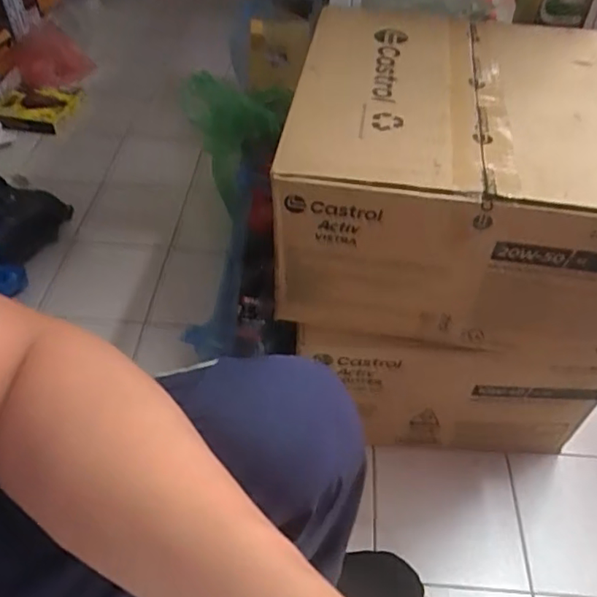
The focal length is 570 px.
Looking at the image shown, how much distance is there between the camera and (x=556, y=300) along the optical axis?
594 mm

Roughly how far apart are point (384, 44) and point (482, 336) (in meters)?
0.375

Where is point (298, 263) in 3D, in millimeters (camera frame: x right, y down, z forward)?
(0, -39, 618)

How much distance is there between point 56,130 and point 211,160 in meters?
0.495

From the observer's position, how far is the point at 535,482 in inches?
31.32

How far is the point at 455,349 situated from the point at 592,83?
33.6 centimetres

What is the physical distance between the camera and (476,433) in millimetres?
808

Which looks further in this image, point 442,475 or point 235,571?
point 442,475

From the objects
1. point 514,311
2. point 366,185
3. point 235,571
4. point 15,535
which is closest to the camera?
point 235,571

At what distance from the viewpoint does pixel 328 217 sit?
0.568 m

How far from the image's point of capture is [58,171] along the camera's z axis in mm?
1268

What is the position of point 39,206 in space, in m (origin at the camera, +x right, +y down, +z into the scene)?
(-0.449, -0.159, 0.987)

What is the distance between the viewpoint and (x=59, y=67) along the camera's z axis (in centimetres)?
136.9

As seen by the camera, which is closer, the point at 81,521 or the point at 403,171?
the point at 81,521

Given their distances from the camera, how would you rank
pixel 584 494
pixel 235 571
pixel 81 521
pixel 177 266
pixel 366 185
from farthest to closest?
pixel 177 266 > pixel 584 494 > pixel 366 185 > pixel 81 521 > pixel 235 571

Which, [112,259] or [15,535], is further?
[112,259]

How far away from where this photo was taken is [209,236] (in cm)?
107.7

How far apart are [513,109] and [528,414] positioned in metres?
0.394

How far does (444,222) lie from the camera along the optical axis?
1.783 feet

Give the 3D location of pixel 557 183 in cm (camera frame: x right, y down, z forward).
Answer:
(24.5, -10.9, 54.2)

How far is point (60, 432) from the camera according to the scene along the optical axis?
0.875 ft

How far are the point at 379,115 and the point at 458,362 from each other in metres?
0.306
